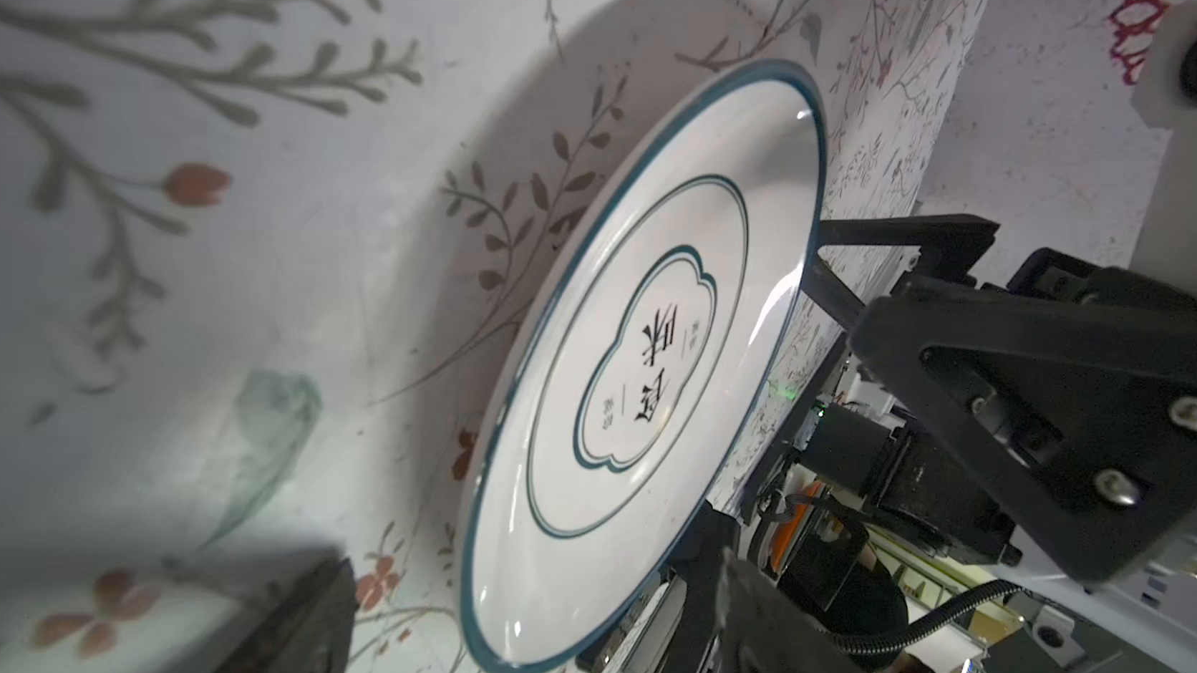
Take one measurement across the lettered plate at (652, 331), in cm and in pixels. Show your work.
True span ≈ 16.5 cm
Edge pixels: (481, 663), (795, 64)
Apparent span = √((795 − 481)² + (663 − 64)²) = 676 px
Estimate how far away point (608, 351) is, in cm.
12.9
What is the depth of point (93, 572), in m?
0.064
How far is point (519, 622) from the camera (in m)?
0.134
